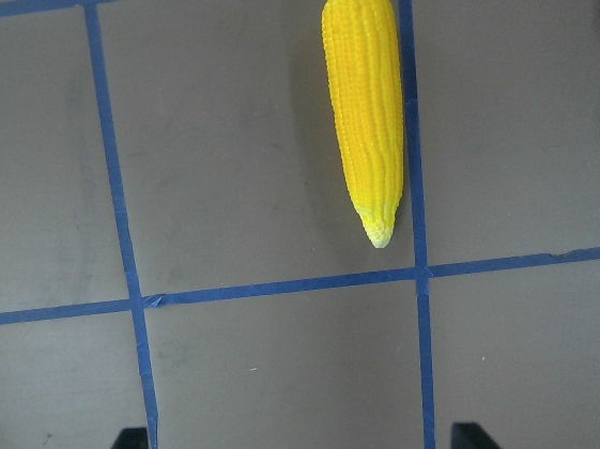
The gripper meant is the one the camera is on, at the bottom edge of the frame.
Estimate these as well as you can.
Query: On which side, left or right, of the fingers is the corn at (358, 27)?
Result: right
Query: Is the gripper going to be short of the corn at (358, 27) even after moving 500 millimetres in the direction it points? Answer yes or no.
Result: no
